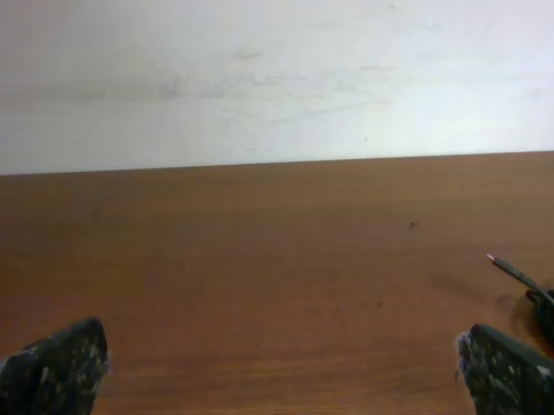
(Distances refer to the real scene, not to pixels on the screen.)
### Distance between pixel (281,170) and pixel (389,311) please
Close to 13.0 inches.

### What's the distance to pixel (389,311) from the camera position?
12.7 inches.

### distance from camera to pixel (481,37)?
I'd say 20.9 inches.

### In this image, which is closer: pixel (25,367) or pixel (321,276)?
Pixel (25,367) is closer to the camera.

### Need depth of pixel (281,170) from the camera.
Roughly 23.7 inches.

